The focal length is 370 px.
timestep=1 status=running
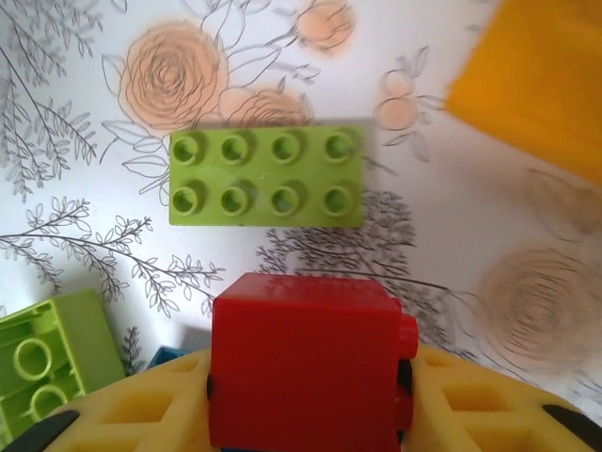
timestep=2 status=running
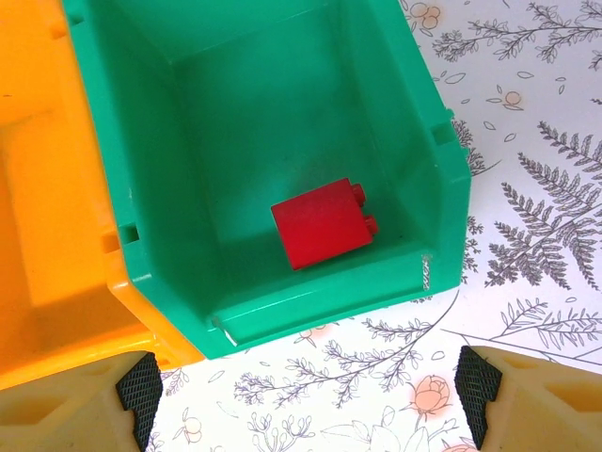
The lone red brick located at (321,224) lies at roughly seventeen centimetres from the camera.
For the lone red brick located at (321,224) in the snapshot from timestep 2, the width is four centimetres.
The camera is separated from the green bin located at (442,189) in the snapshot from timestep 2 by twelve centimetres.
